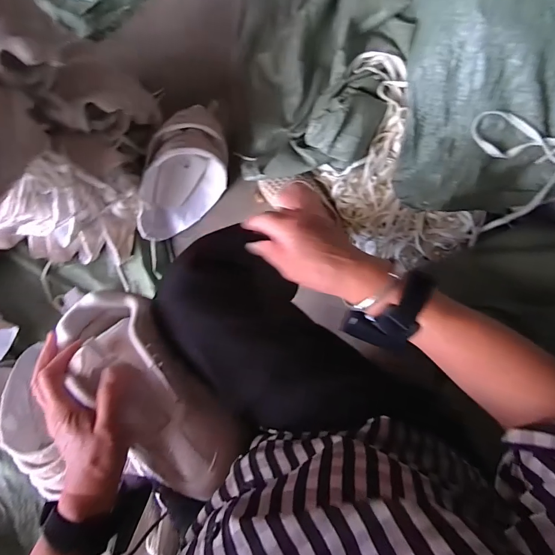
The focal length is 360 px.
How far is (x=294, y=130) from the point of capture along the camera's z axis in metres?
0.758

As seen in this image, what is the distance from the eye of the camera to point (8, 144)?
18.60 inches

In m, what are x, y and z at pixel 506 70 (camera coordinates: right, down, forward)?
(0.271, -0.245, 0.430)

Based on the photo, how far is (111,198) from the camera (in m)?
0.631

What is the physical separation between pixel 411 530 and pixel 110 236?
754mm

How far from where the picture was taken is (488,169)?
470 mm

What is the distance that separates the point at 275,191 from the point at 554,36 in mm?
466

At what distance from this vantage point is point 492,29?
0.409 m

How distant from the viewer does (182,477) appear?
1.219ft

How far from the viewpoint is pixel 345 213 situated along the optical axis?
2.312 ft

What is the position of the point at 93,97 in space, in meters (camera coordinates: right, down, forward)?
(-0.295, -0.288, 0.581)

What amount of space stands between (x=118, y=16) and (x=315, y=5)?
463 mm

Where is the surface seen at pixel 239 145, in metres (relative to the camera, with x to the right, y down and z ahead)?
(-0.083, -0.286, 0.789)

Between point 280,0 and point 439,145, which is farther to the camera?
point 280,0

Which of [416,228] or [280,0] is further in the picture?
[280,0]

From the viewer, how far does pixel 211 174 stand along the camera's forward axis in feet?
2.615

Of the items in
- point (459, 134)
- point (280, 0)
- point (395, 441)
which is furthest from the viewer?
point (280, 0)

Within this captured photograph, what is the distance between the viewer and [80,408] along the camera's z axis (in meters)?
0.341

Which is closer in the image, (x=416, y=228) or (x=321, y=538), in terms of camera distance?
(x=321, y=538)

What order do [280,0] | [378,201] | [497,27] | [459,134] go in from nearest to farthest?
[497,27], [459,134], [378,201], [280,0]

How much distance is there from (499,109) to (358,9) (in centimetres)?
40.4

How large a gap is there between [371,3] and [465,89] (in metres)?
0.375

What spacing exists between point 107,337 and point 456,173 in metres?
0.452
